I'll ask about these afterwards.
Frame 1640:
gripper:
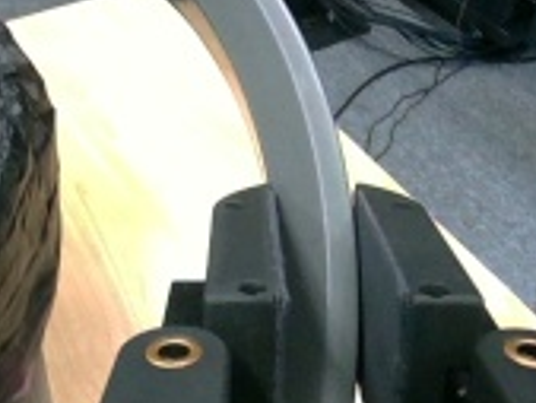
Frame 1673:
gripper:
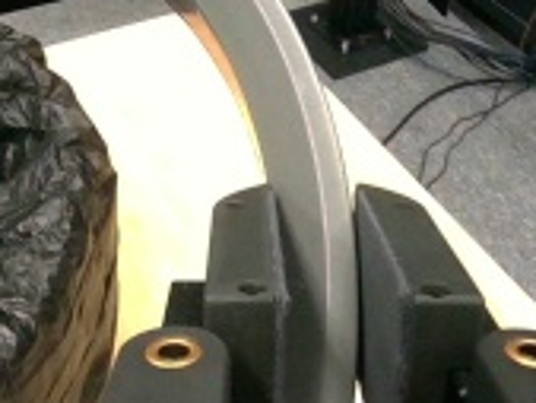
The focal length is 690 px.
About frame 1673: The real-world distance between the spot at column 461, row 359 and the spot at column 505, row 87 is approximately 1808 mm.
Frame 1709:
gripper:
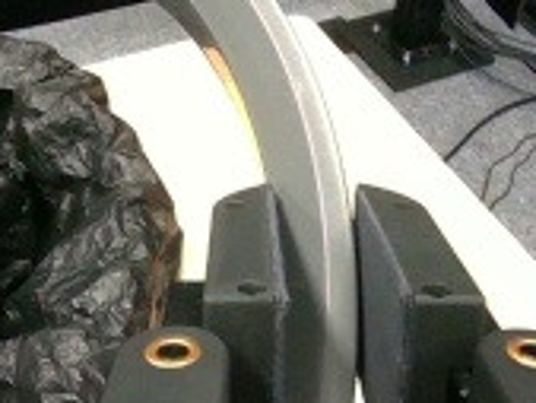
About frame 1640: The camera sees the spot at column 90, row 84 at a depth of 697 mm.
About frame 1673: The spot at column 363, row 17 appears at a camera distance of 1798 mm.
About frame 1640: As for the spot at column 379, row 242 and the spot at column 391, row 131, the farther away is the spot at column 391, row 131.
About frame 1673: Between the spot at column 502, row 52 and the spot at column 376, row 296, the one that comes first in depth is the spot at column 376, row 296.
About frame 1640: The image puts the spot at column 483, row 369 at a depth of 71 mm.
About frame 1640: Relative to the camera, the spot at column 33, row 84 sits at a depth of 273 mm.
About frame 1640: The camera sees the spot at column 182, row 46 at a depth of 755 mm.
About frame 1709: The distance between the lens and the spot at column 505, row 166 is 1526 mm.
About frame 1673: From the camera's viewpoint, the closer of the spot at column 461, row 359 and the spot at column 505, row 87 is the spot at column 461, row 359.
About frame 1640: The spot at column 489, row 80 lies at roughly 1791 mm from the camera.
